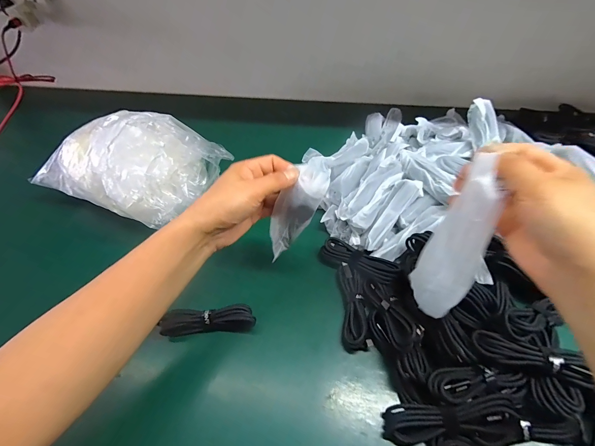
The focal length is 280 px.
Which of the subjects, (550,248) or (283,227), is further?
(283,227)

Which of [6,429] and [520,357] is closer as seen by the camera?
[6,429]

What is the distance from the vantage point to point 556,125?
0.586 m

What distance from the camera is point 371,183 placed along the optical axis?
422 millimetres

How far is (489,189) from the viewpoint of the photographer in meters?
0.220

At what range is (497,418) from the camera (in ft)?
0.819

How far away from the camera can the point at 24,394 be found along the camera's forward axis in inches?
7.64

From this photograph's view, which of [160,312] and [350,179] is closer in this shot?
[160,312]

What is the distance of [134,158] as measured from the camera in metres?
0.377

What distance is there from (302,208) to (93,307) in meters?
0.201

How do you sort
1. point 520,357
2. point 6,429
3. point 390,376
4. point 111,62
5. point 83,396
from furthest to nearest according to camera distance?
point 111,62
point 390,376
point 520,357
point 83,396
point 6,429

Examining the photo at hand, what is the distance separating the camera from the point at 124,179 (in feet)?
1.159

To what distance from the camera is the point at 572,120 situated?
581mm

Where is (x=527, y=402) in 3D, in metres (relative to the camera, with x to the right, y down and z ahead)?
(0.227, 0.178, 0.281)

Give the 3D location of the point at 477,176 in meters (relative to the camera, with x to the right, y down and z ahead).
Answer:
(0.141, -0.036, 0.223)

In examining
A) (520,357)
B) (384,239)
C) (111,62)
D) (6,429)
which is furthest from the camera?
(111,62)

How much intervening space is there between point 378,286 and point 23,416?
0.332m

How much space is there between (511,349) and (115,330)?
35.8 cm

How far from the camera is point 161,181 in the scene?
41.2 cm

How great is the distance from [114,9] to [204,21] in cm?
26.4

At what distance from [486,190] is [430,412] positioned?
0.677 feet

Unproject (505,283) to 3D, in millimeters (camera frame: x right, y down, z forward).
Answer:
(263, 77, 360)

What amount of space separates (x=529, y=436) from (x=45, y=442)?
1.317 ft
